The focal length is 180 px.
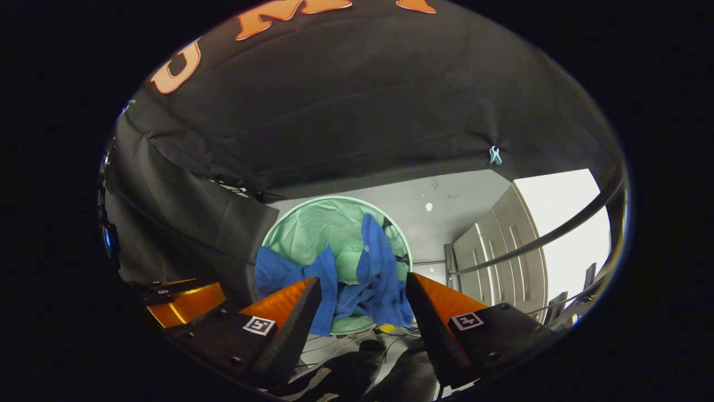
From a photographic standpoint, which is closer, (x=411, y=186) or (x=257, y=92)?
(x=257, y=92)

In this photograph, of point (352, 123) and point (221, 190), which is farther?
point (221, 190)

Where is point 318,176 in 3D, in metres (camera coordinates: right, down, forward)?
(-0.233, -0.196, 1.024)

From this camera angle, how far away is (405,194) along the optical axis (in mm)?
1096

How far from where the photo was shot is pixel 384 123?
71.4 cm

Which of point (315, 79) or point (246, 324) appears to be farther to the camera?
point (315, 79)

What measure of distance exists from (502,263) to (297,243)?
695mm

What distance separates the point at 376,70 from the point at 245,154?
0.741 meters

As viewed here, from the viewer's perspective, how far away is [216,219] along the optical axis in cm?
77.2

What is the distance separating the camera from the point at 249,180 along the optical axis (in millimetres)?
950

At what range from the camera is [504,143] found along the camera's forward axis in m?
0.797

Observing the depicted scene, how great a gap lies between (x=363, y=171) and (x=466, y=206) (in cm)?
68.3

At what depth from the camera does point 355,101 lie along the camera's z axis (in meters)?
0.597

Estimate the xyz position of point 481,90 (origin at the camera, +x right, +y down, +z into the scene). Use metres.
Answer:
(0.560, -0.593, 0.502)

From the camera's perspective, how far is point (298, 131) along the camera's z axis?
0.698 m

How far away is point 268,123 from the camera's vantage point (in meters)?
0.620

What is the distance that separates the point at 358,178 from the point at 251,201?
2.370ft
